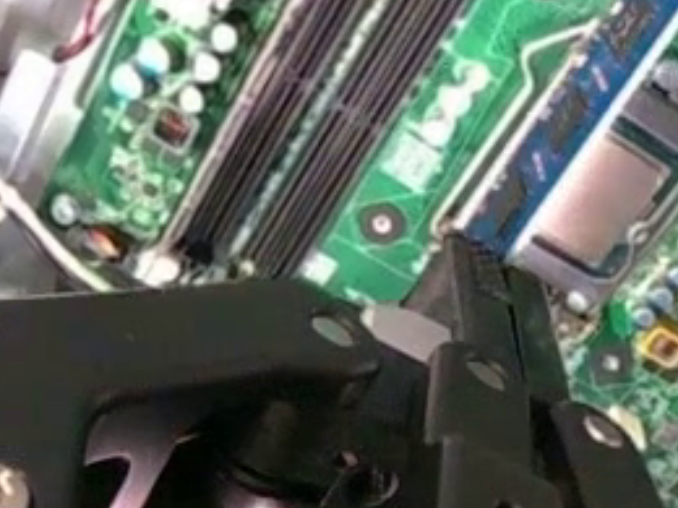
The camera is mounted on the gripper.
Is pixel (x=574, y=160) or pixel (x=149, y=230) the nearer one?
Pixel (x=574, y=160) is the nearer one.
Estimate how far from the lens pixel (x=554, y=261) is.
The depth is 11 in.
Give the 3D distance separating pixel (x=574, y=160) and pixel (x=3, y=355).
Best guess: 5 in.
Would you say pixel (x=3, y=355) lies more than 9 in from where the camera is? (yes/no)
no
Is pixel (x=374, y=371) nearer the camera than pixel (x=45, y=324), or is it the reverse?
The closer one is pixel (x=45, y=324).
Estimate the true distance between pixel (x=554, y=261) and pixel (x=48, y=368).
I'd say 8 in.
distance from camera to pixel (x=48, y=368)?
I'd say 4 in.
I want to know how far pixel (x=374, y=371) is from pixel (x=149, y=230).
Around 7 in, point to point.
